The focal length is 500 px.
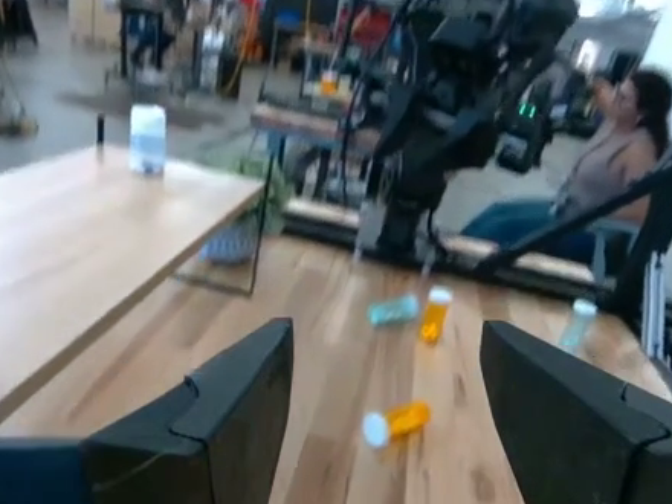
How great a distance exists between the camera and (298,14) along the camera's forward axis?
13.501ft

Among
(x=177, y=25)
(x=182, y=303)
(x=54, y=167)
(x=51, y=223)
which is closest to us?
(x=51, y=223)

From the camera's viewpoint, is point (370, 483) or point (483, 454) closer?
point (370, 483)

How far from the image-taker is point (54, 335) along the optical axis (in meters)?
0.257

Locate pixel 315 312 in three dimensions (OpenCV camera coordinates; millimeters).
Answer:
(-25, 74, 607)

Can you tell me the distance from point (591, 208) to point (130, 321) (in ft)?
2.027

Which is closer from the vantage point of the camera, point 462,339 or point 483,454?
point 483,454

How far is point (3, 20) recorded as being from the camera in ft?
12.753

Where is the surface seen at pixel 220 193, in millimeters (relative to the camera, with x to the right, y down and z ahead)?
(-114, -58, 495)

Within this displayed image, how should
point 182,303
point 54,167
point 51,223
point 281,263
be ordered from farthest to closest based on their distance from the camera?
point 281,263
point 182,303
point 54,167
point 51,223

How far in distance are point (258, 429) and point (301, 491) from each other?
0.331m

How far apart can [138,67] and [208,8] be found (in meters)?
0.830

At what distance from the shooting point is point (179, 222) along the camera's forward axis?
412 mm

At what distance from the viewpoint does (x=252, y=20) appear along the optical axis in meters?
4.159

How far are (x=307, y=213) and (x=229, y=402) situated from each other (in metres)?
0.803

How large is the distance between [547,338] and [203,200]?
1.554ft

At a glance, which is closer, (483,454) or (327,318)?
(483,454)

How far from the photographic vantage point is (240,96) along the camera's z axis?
4.415 meters

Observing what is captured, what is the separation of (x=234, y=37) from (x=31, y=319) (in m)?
4.427

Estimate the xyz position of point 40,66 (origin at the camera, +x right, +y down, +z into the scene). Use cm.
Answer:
(-273.8, -171.9, 465.5)

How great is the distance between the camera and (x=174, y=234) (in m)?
0.393

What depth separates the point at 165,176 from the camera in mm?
506

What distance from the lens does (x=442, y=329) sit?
597 millimetres
